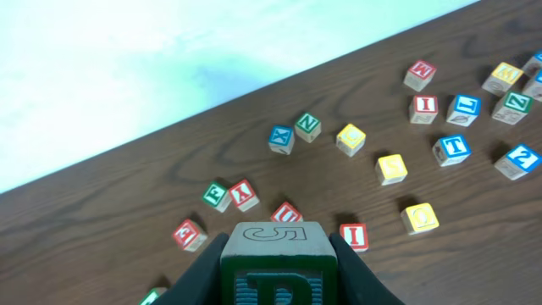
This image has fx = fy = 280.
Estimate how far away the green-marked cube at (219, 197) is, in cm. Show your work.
Actual size ≈ 3.9 cm
Edges: (206, 189), (229, 204)
Size in the image = √((229 - 206)² + (204 - 189)²) = 27 px
Depth = focal length · actual size / size in the image = 280 · 3.9 / 27 = 40.4 cm
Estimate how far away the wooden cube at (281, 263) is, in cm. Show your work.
Actual size ≈ 3.0 cm
Edges: (220, 263), (337, 263)
Size in the image = 337 - 220 = 117 px
Depth = focal length · actual size / size in the image = 280 · 3.0 / 117 = 7.2 cm
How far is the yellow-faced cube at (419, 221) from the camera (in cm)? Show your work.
Actual size ≈ 3.1 cm
Edges: (415, 205), (423, 231)
Size in the image = √((423 - 415)² + (231 - 205)²) = 27 px
Depth = focal length · actual size / size in the image = 280 · 3.1 / 27 = 32.1 cm
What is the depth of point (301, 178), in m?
0.410
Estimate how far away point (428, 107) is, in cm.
38.8
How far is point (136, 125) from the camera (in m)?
0.475
